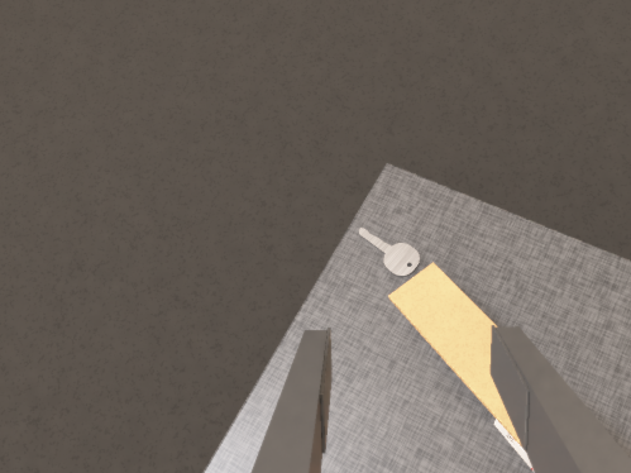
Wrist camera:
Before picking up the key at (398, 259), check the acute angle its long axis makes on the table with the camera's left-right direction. about 43°
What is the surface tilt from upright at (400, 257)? about 89°
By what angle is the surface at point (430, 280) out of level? about 11°
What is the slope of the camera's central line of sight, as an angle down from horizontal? about 62°
